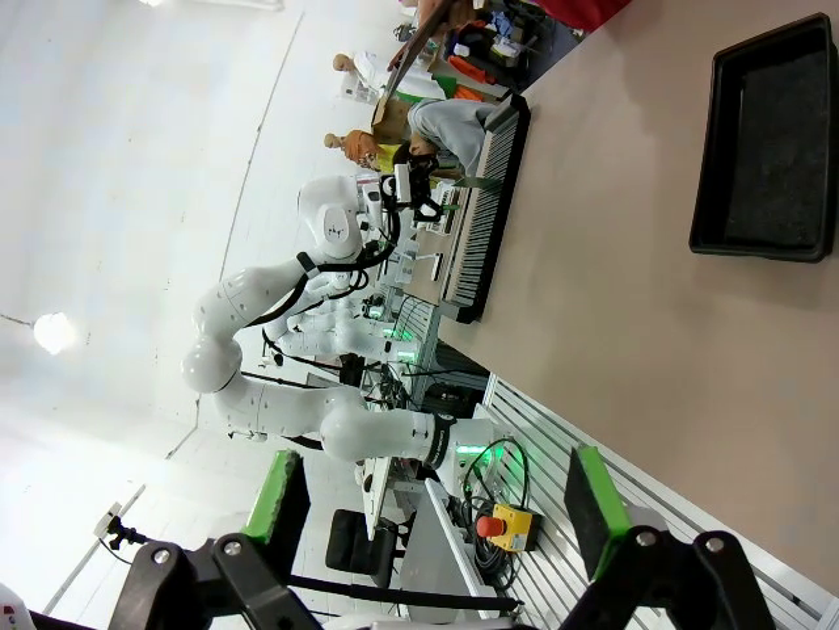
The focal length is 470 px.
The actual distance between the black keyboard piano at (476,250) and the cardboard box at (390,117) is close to 4502 millimeters.
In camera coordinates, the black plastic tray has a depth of 274 millimeters.
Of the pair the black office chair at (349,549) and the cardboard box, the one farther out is the cardboard box.
